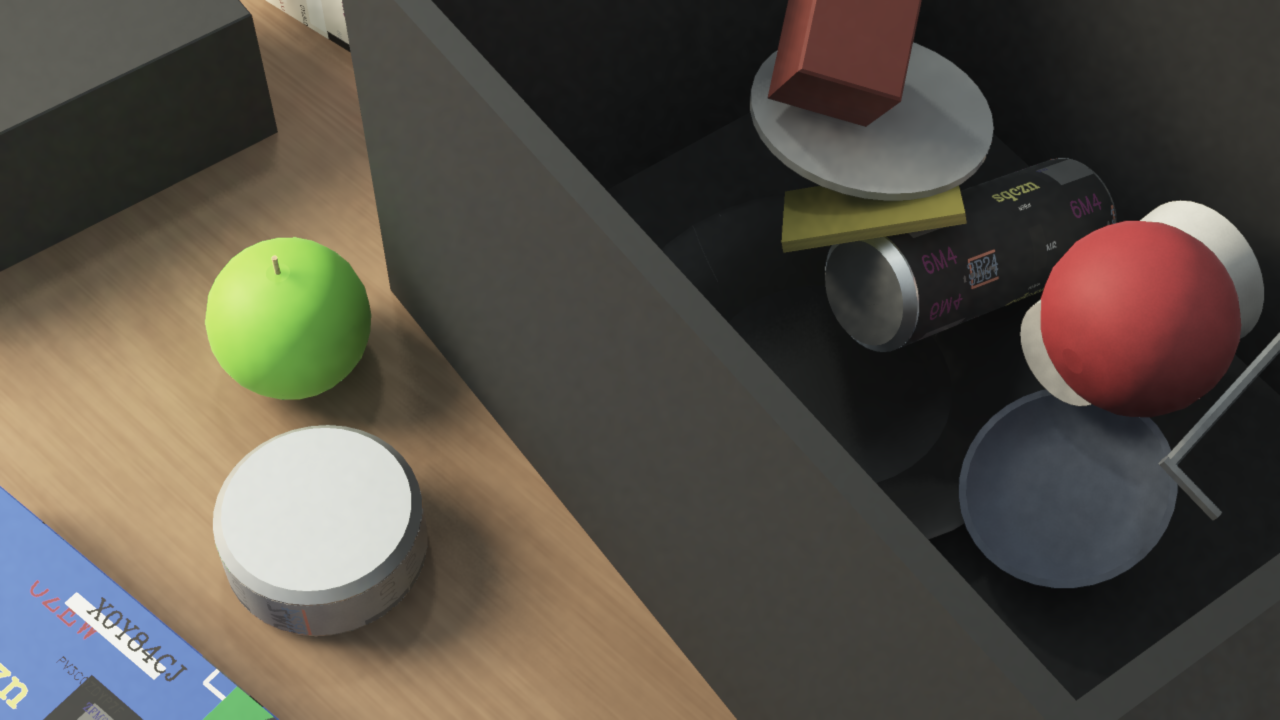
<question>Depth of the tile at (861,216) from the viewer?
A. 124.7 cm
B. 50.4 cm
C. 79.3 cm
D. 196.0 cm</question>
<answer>C</answer>
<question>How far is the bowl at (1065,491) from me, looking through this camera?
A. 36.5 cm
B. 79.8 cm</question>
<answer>B</answer>
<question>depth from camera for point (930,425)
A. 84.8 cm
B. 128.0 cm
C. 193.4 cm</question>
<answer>A</answer>
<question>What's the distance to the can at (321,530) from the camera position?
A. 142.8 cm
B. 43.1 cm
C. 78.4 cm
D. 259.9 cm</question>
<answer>C</answer>
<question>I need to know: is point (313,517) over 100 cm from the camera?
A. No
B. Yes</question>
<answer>A</answer>
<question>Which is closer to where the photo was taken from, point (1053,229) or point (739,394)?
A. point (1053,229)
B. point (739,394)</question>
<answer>B</answer>
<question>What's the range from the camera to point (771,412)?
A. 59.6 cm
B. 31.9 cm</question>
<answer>A</answer>
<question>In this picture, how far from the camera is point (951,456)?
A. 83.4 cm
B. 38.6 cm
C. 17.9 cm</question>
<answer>A</answer>
